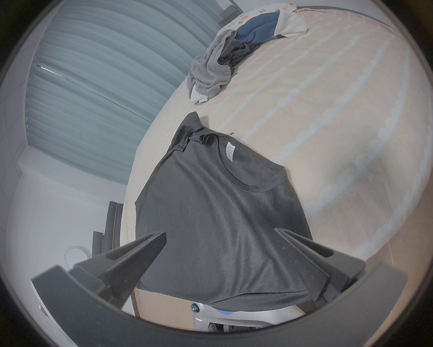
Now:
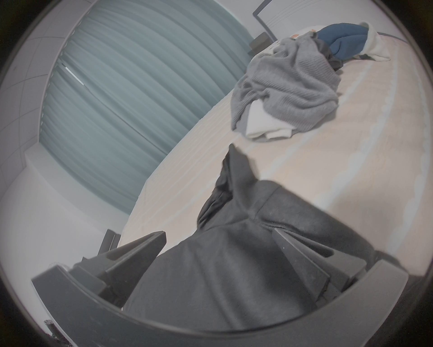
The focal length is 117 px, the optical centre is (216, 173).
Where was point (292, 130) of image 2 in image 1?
[207, 98]
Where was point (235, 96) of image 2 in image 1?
[189, 80]
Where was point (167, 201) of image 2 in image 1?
[158, 147]
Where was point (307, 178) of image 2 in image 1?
[204, 116]
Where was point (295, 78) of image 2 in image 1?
[206, 73]
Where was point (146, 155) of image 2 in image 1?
[133, 127]
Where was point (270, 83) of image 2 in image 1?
[196, 77]
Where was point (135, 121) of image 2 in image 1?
[118, 98]
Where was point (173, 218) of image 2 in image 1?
[162, 151]
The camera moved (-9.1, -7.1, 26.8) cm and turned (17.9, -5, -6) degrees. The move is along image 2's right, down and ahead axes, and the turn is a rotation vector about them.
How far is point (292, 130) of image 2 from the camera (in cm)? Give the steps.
In image 1: (207, 98)
Lens distortion: too large to triangulate
Estimated depth ≈ 15.1 cm
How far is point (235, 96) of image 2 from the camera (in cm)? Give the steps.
In image 1: (189, 80)
Lens distortion: too large to triangulate
Estimated depth ≈ 25.5 cm
